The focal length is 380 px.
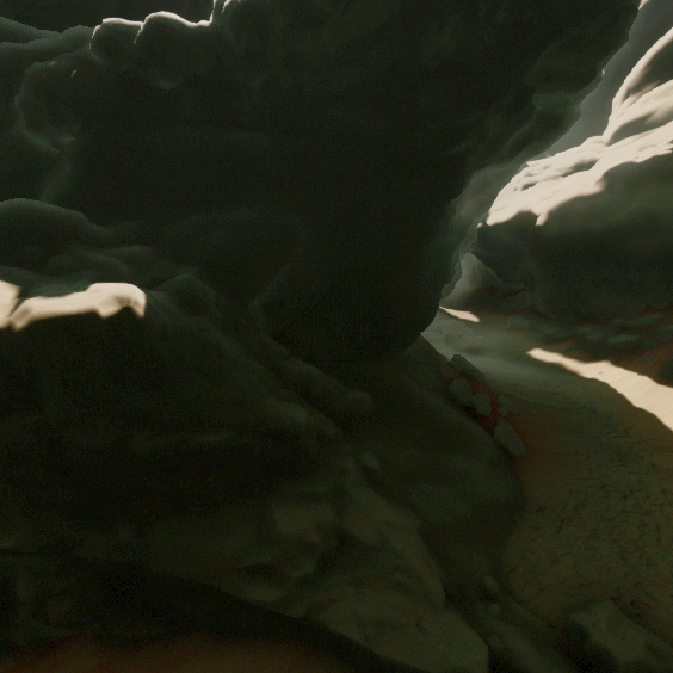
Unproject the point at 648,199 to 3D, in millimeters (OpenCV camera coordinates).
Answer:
(16767, -7359, 20826)

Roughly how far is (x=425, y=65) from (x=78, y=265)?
12.6 metres

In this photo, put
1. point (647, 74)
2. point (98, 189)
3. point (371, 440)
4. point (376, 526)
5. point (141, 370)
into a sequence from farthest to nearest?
1. point (647, 74)
2. point (98, 189)
3. point (371, 440)
4. point (376, 526)
5. point (141, 370)

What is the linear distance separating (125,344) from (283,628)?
6.23m

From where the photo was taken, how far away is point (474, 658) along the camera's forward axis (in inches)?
236

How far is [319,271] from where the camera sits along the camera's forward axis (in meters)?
13.4

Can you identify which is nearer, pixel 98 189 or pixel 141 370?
pixel 141 370

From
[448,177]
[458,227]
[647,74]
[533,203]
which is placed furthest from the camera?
[647,74]

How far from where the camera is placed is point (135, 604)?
25.5 feet

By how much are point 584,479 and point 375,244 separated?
33.1 ft

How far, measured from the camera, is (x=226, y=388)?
27.1ft

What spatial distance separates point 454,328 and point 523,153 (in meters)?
13.3

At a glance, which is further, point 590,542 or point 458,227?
point 458,227

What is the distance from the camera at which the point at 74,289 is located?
7.17m

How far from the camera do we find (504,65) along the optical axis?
500 inches

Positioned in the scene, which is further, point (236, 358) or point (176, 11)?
point (176, 11)

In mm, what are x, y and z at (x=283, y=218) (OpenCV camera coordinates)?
(-1726, -3797, 12292)

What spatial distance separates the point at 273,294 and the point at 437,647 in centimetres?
1015

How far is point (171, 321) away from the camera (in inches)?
303

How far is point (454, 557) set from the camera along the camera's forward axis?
8845 millimetres

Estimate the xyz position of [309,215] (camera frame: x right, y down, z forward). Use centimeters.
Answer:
(-93, -414, 1302)

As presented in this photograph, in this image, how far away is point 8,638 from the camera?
7885 mm

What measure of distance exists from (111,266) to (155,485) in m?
5.34
